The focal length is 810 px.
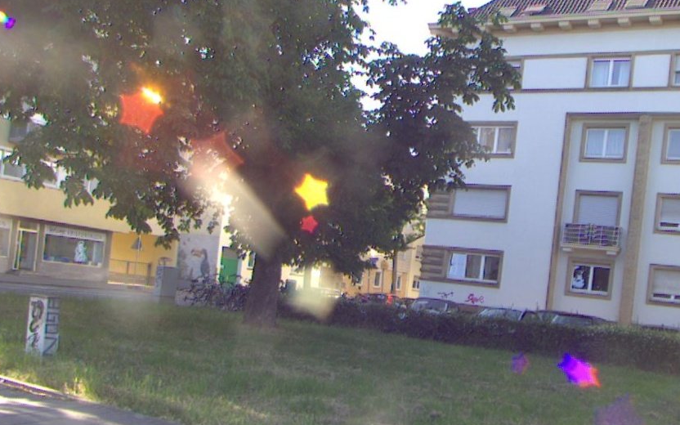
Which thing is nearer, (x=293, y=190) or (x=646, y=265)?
(x=293, y=190)

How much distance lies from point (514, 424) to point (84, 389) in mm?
4429

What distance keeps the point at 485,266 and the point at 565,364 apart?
68.1 ft

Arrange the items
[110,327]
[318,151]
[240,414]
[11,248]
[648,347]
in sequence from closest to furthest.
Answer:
[240,414] → [110,327] → [318,151] → [648,347] → [11,248]

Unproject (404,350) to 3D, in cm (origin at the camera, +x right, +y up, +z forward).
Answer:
(148, -303, 1820)

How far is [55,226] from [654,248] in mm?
33435

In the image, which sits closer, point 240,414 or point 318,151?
point 240,414

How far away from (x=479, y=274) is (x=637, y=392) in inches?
1036

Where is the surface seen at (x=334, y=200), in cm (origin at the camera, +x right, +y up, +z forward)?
(-12, 29, 2125)

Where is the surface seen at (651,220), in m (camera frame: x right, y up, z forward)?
(14.26, -0.32, 35.97)

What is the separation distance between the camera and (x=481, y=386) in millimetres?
12871

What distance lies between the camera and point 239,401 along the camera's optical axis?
838 cm

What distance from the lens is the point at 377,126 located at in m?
17.6

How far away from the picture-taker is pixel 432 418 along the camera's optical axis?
8.23 m

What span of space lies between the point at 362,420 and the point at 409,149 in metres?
10.3

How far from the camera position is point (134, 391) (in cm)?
804

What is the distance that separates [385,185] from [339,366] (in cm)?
655

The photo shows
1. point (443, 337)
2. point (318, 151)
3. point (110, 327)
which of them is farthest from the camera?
point (443, 337)

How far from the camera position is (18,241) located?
170 ft

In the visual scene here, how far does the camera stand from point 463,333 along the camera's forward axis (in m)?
22.8

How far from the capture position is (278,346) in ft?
53.4

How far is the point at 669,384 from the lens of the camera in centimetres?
1676
